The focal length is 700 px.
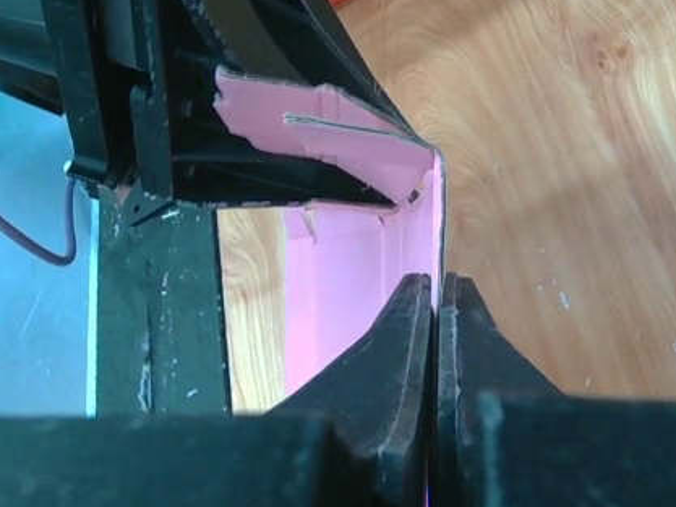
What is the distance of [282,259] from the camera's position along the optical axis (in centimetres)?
43.3

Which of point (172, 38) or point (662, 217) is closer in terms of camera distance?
point (172, 38)

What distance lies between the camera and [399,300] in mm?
123

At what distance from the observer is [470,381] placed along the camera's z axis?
0.086 m

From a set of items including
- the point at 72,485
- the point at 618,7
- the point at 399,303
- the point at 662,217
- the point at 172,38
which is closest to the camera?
the point at 72,485

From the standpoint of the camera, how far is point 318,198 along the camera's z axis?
224 mm

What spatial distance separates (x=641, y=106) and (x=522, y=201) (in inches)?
2.84

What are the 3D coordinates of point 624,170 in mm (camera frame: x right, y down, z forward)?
(132, -38, 304)

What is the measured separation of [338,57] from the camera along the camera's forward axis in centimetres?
21.9

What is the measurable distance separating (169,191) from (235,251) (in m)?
0.252

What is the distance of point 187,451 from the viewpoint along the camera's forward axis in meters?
0.035

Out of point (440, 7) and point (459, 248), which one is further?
point (440, 7)

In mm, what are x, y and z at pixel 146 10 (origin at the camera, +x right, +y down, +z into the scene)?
(-42, -55, 160)

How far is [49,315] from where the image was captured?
0.573 meters

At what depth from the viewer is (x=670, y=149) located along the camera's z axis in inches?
11.52

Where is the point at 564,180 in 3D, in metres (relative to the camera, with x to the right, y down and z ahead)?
(0.110, -0.035, 0.323)

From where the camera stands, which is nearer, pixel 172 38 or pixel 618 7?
pixel 172 38

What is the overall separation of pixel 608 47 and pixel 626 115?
41 millimetres

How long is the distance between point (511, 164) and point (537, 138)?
0.019m

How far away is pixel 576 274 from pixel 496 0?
0.559 feet

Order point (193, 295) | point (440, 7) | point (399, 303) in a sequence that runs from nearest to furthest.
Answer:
point (399, 303) < point (440, 7) < point (193, 295)

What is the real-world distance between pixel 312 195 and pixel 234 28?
64 millimetres

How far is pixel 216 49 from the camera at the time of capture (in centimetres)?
17.2
